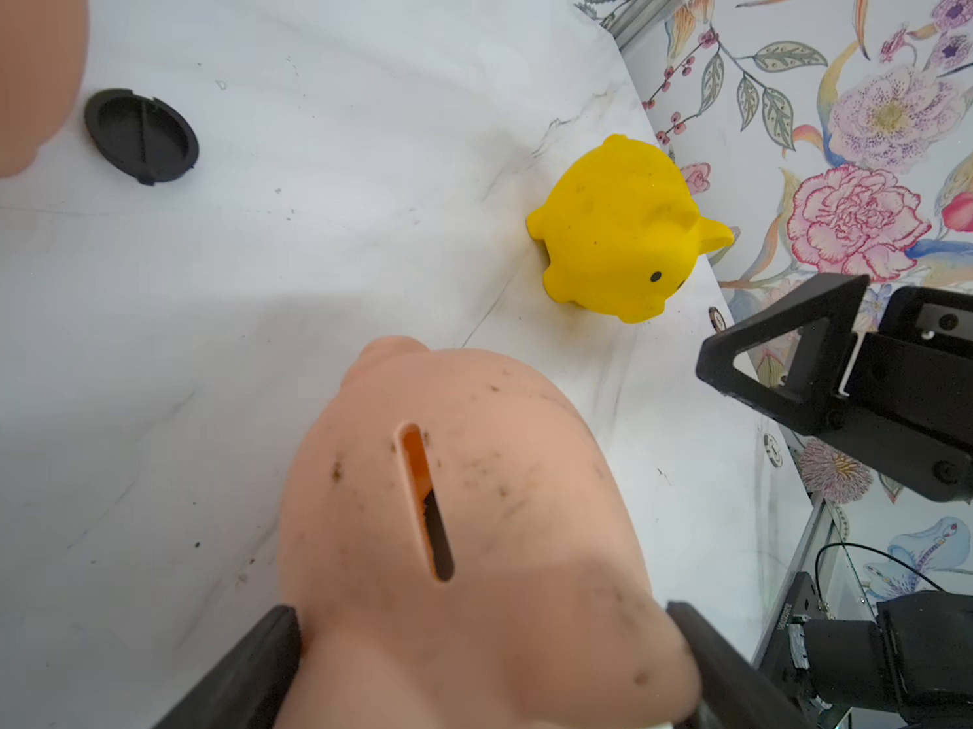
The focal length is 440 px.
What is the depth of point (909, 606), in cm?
34.0
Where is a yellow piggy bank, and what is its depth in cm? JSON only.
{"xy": [623, 230], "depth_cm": 27.5}
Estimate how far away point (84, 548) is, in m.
0.128
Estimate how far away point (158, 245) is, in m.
0.166
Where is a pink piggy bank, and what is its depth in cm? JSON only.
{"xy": [475, 562], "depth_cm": 7.6}
